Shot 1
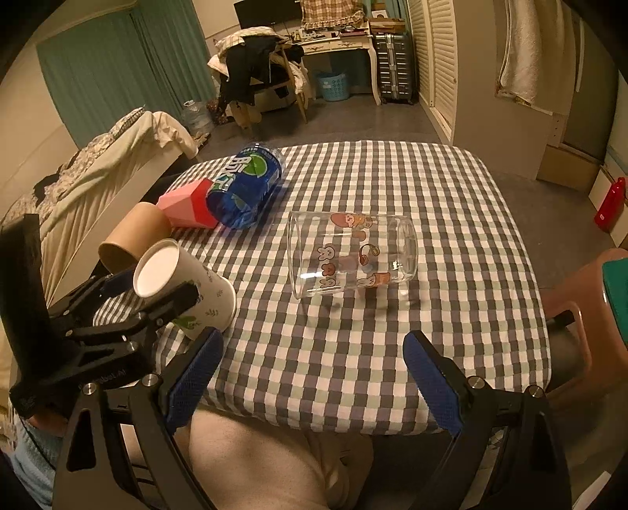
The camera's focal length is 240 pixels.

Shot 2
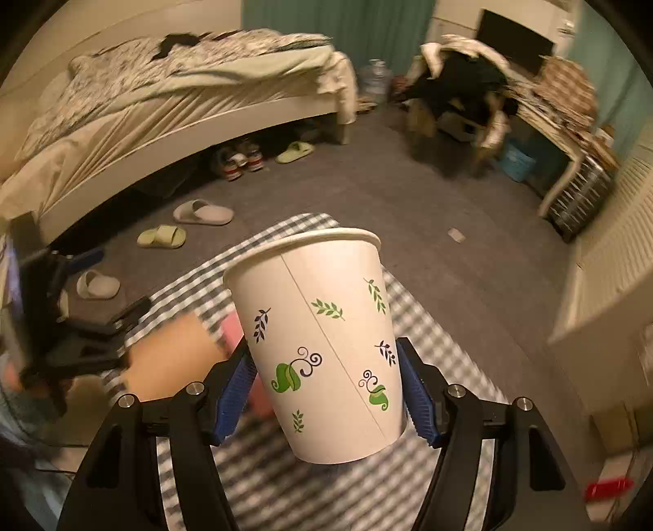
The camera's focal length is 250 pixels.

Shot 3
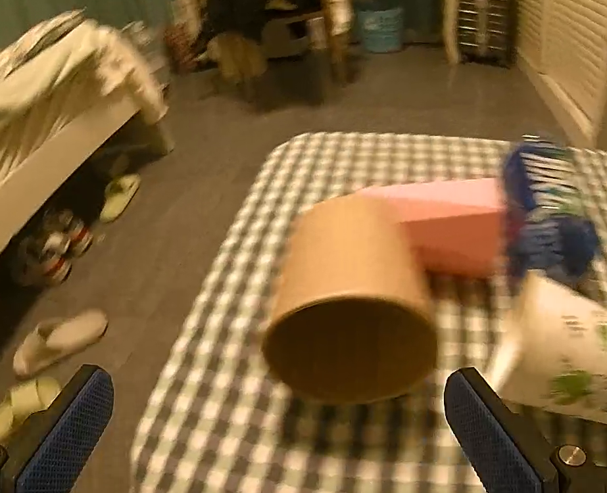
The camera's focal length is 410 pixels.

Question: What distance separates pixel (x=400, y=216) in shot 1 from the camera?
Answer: 7.3 inches

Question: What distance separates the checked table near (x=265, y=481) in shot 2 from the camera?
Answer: 7.0 inches

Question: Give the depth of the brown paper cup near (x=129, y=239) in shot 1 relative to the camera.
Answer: 8.7 inches

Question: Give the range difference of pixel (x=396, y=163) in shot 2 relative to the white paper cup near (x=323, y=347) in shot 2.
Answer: 52.4 inches

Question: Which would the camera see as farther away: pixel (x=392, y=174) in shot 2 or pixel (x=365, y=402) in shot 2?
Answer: Pixel (x=392, y=174) in shot 2

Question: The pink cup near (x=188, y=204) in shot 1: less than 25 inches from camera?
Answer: Yes

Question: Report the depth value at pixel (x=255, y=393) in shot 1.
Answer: 6.6 inches

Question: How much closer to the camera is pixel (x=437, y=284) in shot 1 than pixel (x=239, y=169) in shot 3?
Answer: 48.4 inches

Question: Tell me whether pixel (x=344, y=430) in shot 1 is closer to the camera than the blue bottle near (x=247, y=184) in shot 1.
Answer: Yes

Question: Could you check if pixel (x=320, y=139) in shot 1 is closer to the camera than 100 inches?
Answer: Yes

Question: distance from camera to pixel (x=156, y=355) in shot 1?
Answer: 7.8 inches

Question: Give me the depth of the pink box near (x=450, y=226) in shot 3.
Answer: 9.4 inches

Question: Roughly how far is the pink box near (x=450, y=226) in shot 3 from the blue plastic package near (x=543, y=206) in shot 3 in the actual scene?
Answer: 2.5 inches

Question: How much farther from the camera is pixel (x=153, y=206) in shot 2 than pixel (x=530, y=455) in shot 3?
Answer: 38.8 inches

